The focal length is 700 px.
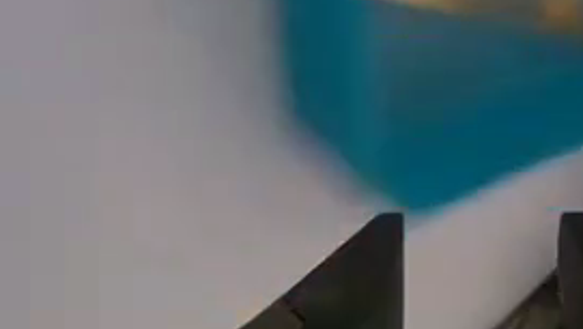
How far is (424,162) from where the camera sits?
28.5 centimetres

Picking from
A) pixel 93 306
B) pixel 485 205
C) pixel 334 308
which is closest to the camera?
pixel 334 308

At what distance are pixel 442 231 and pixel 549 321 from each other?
110 mm

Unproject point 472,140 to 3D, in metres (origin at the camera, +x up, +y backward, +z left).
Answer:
(0.010, -0.297, -0.079)

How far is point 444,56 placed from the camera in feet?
1.024

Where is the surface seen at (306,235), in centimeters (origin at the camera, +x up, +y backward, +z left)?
(-3.0, -30.1, -0.8)

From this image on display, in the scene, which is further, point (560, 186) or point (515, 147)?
point (560, 186)

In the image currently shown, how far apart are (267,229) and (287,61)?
0.226ft

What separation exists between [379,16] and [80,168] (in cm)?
13.0

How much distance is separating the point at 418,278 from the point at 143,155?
0.515 feet

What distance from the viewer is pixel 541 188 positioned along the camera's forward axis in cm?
37.9

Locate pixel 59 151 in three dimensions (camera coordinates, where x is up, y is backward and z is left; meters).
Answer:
(0.005, -0.241, 0.073)

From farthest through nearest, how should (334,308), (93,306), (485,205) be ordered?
(485,205) > (93,306) > (334,308)

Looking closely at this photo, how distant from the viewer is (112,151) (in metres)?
0.249

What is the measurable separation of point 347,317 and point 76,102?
0.186 metres

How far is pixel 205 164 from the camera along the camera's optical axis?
268 millimetres

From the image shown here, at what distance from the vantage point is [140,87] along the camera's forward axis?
0.812 ft

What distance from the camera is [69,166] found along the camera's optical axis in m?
0.244

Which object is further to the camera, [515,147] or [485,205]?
[485,205]

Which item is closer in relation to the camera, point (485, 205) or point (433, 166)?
point (433, 166)

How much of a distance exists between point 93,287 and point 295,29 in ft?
0.378

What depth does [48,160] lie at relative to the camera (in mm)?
240

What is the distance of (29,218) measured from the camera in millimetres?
242
